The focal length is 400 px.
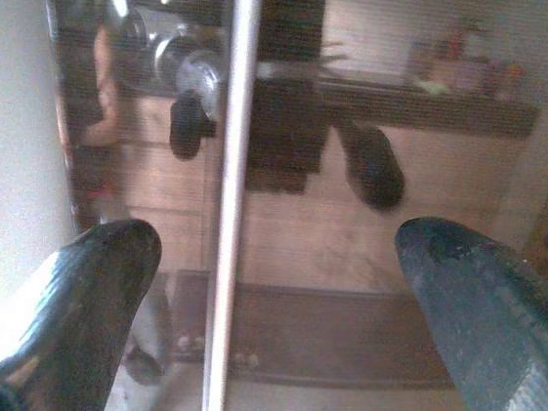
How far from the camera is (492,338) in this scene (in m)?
0.066

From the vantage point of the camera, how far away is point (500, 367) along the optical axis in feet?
0.211

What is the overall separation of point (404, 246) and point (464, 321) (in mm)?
26

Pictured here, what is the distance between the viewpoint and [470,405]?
73 mm

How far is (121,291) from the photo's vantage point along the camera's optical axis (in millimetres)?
75

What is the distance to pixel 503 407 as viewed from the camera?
6.5 centimetres

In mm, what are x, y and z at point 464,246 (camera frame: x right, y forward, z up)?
(37, 77, -8)

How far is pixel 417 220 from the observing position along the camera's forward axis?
9.7cm

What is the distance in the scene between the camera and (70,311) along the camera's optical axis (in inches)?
2.41

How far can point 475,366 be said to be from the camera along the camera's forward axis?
71 mm

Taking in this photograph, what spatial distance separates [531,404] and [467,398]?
1.5cm

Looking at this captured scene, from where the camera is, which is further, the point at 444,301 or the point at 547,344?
the point at 444,301

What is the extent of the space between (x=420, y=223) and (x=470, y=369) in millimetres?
34

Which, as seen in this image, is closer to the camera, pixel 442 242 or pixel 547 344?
pixel 547 344

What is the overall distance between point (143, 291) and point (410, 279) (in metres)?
0.063

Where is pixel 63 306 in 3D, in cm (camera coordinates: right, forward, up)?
(-3.3, 6.1, -1.6)

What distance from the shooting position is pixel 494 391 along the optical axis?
0.218 feet

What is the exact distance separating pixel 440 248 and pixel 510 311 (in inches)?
0.84

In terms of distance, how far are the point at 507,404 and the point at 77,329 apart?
7.0 cm

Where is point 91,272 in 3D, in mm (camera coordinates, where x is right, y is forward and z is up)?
(-33, 69, -12)
